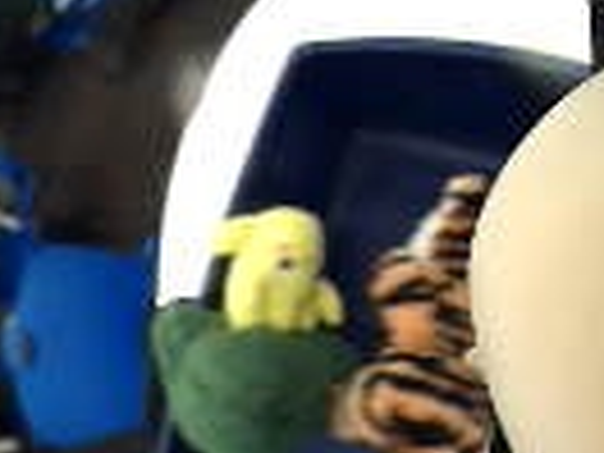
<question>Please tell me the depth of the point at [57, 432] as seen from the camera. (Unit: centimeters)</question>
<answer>53.9 cm</answer>
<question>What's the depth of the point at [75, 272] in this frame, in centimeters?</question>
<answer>71.6 cm</answer>
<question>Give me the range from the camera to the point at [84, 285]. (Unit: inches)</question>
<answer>27.6 in</answer>
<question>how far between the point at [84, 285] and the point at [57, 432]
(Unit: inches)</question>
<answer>13.3 in</answer>
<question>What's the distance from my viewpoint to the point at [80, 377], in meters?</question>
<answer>0.603 m</answer>
